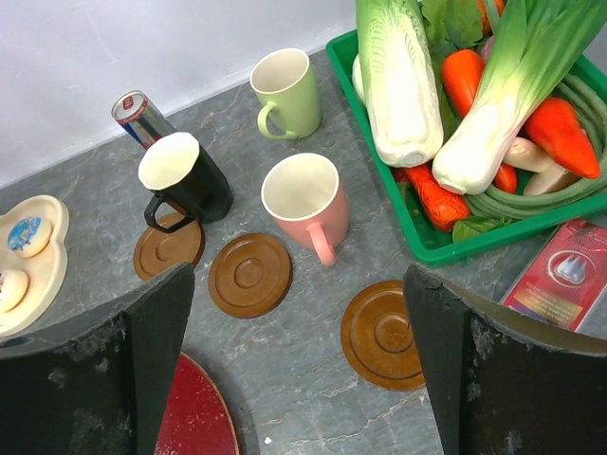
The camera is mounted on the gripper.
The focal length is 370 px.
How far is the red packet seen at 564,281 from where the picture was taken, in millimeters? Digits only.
320
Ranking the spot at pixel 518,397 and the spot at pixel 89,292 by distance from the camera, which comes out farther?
spot at pixel 89,292
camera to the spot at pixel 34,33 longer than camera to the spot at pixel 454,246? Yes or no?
Yes.
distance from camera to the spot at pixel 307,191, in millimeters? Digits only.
427
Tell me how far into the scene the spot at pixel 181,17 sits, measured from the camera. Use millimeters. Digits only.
578
